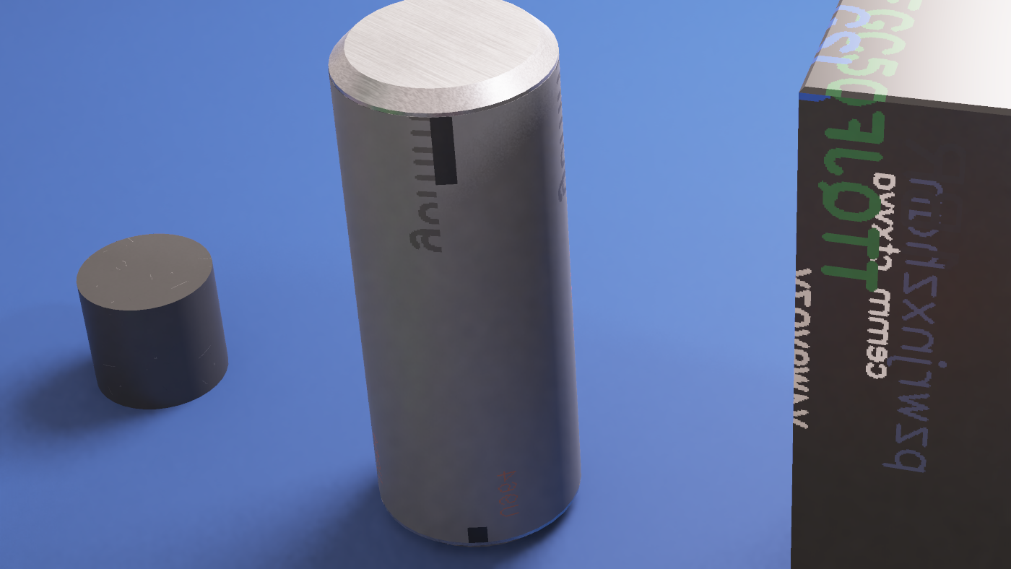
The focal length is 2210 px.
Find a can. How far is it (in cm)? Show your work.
Pixel: (461, 264)
Edge pixels: (353, 278), (570, 266)
Apparent size = √((570 − 353)² + (278 − 266)²) = 217 px
Physical size ≈ 5.2 cm
Depth = focal length × physical size ÷ apparent size = 2210 × 5.2 ÷ 217 = 53.0 cm
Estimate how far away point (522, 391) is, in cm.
53.3
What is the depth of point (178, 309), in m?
0.603
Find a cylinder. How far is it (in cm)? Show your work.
Pixel: (153, 320)
Edge pixels: (137, 236), (171, 407)
Apparent size = √((171 − 137)² + (407 − 236)²) = 174 px
Physical size ≈ 5.0 cm
Depth = focal length × physical size ÷ apparent size = 2210 × 5.0 ÷ 174 = 63.5 cm
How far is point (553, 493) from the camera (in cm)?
55.8
